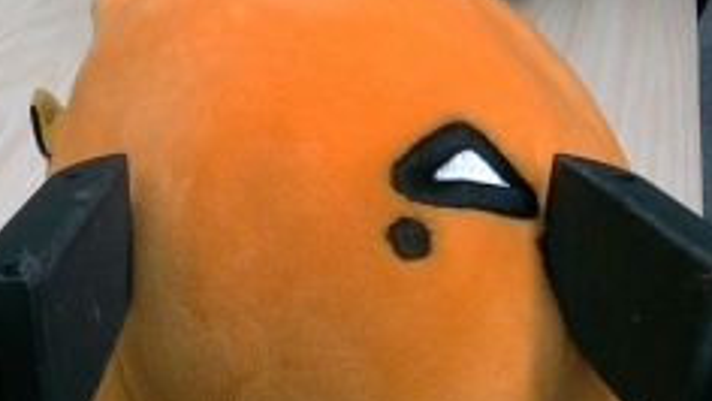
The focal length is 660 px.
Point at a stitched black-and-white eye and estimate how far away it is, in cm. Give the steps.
Location: (451, 173)
Edge pixels: (463, 206), (474, 132)
Apparent span = sqrt((474 - 463)^2 + (206 - 132)^2) = 75 px
True span: about 1.1 cm
Distance = focal length * true span / apparent span = 660 * 1.1 / 75 = 9.7 cm
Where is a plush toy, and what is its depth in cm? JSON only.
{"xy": [339, 110], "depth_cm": 8.9}
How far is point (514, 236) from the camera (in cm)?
9.0
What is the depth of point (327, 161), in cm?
8.7
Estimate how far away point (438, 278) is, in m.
0.08
